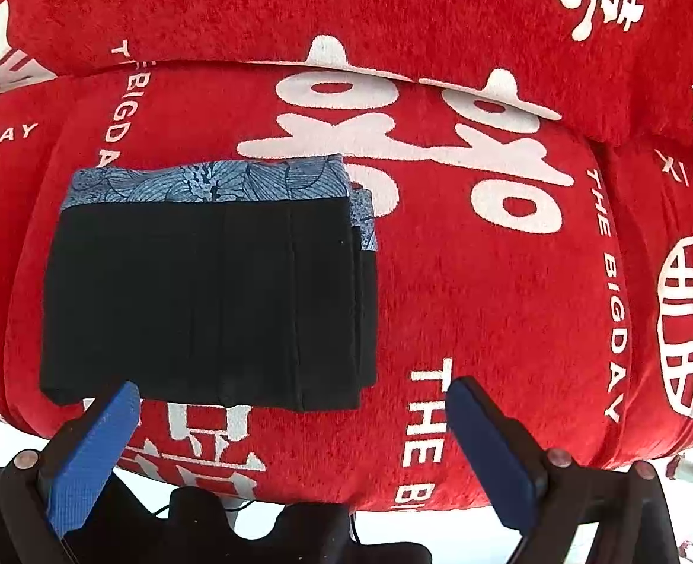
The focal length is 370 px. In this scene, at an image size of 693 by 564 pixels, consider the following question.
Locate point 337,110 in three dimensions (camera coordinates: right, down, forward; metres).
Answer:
(-0.005, -0.188, 0.370)

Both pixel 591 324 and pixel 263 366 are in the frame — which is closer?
pixel 263 366

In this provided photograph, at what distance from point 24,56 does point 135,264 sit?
0.422 meters

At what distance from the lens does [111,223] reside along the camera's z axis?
0.251 meters

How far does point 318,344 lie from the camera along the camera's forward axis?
0.253 metres

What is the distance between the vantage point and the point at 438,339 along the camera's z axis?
0.332 m

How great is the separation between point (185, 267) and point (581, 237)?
0.429m

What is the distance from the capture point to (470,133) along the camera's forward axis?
1.250 feet

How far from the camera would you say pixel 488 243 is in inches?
13.92

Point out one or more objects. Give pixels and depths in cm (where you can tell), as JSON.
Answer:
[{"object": "blue patterned band", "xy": [212, 180]}, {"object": "red cover", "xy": [478, 287], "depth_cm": 34.4}, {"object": "pants", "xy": [206, 304], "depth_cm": 25.7}]

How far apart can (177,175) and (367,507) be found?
378 millimetres

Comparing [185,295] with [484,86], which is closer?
[185,295]

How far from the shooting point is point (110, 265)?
24.9 centimetres

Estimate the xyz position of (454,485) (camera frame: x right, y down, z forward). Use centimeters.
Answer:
(12.4, 21.6, 33.5)

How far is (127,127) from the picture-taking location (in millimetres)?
351

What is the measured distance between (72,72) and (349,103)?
410mm

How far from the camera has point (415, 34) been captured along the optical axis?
311 millimetres
